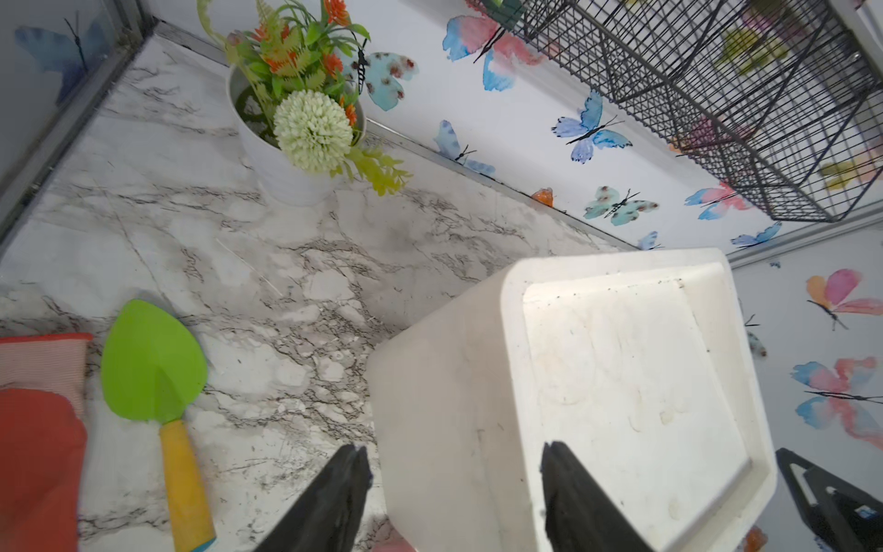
In the photo, the white flower pot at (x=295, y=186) is found to the left of the gripper.
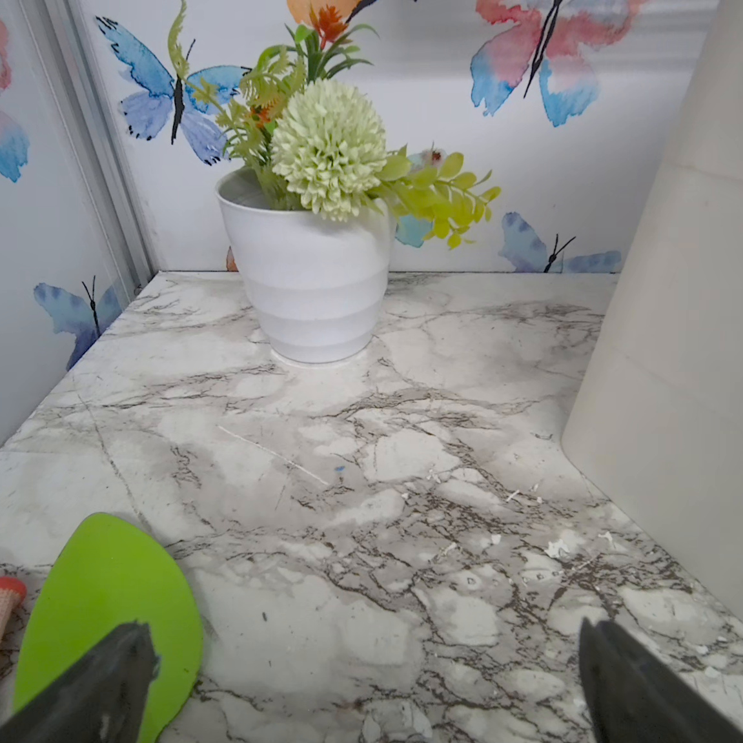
In the photo, the potted plant is found to the left of the gripper.
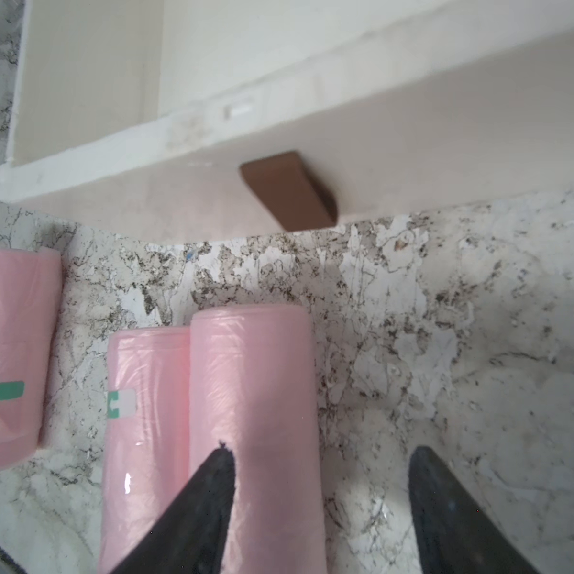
In the photo, the pink trash-bag roll at (x=11, y=283) is found to the left of the gripper.
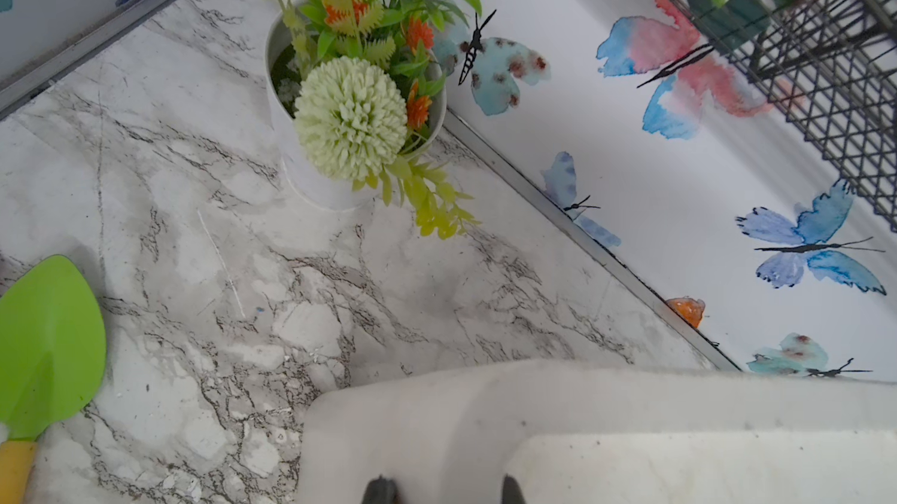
In the photo, the potted plant is found to the left of the gripper.
